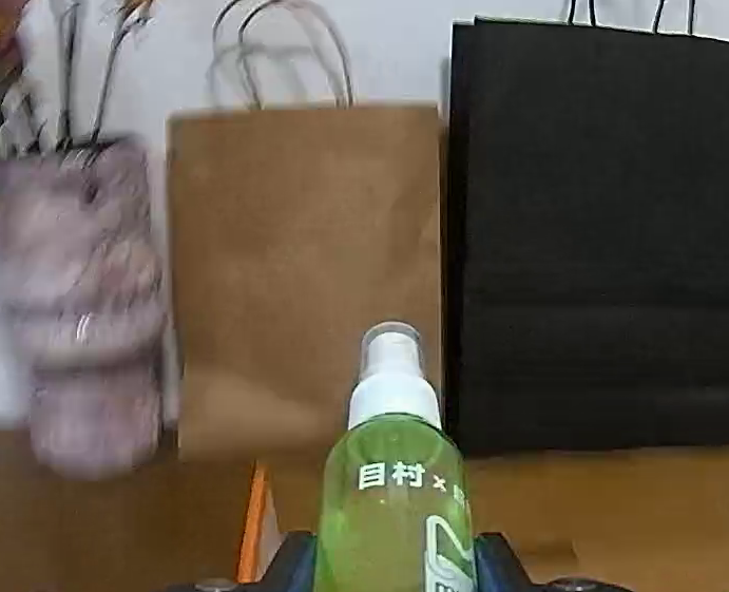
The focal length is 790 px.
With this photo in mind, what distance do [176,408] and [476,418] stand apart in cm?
24.7

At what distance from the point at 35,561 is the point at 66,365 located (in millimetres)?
147

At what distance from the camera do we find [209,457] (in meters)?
0.60

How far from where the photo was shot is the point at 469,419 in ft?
1.86

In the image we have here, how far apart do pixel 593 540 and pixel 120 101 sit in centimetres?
48.1

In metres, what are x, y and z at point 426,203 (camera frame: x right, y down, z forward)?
(0.045, -0.067, 0.567)

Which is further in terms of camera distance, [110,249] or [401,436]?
[110,249]

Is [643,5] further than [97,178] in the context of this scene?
Yes

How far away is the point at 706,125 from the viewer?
512 millimetres

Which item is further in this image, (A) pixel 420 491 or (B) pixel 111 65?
(B) pixel 111 65

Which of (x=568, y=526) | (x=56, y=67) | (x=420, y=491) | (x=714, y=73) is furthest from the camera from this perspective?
(x=56, y=67)

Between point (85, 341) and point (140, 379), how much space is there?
0.215 feet

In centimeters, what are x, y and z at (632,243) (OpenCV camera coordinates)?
(18.9, -3.9, 53.5)

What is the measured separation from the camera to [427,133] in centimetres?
56.1

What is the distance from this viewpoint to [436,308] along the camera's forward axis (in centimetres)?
57.6

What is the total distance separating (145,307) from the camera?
565mm

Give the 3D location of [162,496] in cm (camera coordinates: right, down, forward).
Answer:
(-14.6, 14.2, 54.1)

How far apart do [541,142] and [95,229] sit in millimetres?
309

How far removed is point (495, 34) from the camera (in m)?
0.50

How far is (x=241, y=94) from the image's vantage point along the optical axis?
604 millimetres

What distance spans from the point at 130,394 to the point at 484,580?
1.637ft

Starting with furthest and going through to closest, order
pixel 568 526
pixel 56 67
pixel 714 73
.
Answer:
pixel 56 67 → pixel 714 73 → pixel 568 526

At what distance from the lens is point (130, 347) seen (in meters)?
0.56
